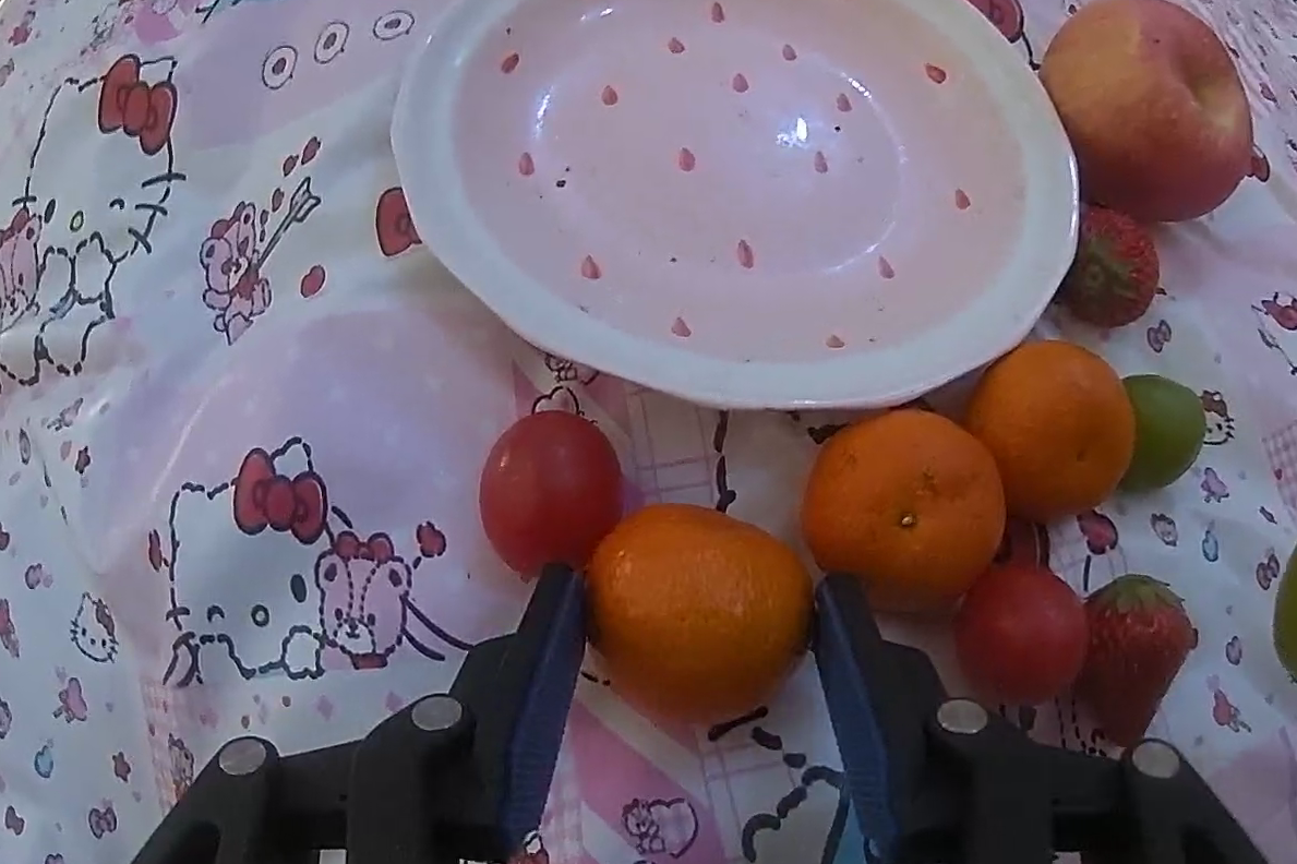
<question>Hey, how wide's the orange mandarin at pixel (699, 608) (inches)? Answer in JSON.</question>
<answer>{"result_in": 1.5}</answer>
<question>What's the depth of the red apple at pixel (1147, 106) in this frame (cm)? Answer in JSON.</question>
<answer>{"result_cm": 15.1}</answer>
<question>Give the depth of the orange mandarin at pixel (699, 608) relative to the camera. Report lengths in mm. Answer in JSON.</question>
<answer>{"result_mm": 105}</answer>
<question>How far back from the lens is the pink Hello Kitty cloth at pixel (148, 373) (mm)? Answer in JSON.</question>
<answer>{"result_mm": 139}</answer>
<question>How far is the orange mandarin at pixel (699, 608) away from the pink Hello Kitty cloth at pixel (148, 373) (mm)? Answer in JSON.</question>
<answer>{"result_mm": 160}</answer>
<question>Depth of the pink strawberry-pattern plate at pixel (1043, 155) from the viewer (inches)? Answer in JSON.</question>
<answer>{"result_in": 6.9}</answer>
